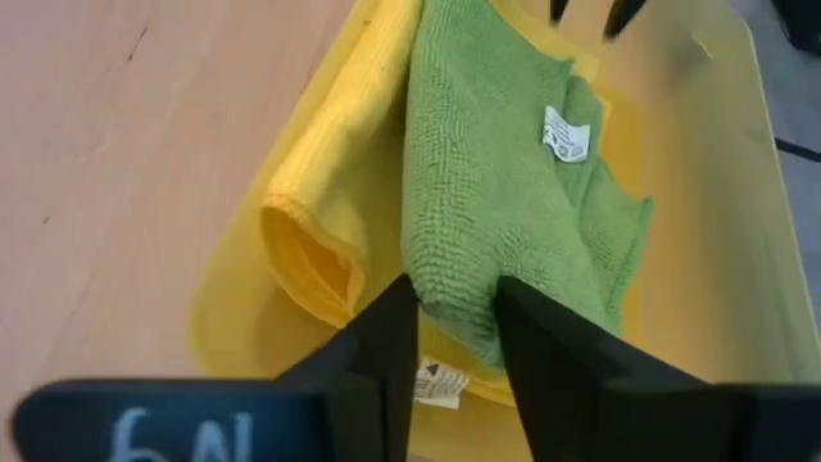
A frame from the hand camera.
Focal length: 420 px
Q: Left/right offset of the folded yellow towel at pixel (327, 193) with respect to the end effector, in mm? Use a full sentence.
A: To line the gripper up with the folded yellow towel at pixel (327, 193), it needs to move 32 mm left.
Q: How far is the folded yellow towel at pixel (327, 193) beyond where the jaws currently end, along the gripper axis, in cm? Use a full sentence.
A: The forward distance from the fingertips along the approach axis to the folded yellow towel at pixel (327, 193) is 0.8 cm.
